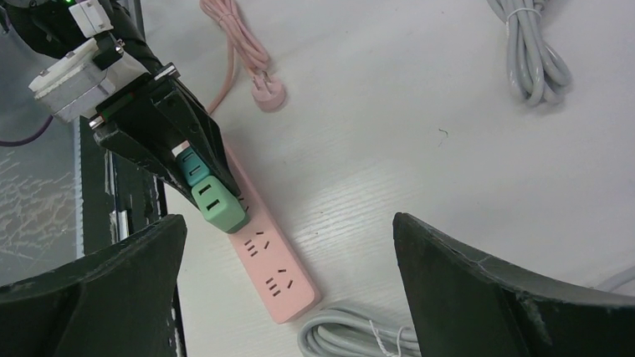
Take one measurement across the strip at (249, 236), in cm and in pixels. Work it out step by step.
Actual size ≈ 4.6 cm
Edges: (233, 247), (275, 221)
Apparent size = √((275 − 233)² + (247 − 221)²) = 49 px
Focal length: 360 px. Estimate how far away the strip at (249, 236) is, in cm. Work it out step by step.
Distance = focal length × actual size / apparent size = 360 × 4.6 / 49 = 33.8 cm
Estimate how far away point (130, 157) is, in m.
0.292
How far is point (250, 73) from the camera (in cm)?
42.9
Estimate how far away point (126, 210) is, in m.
0.442
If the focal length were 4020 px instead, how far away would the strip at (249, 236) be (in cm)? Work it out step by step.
Distance = focal length × actual size / apparent size = 4020 × 4.6 / 49 = 377.4 cm
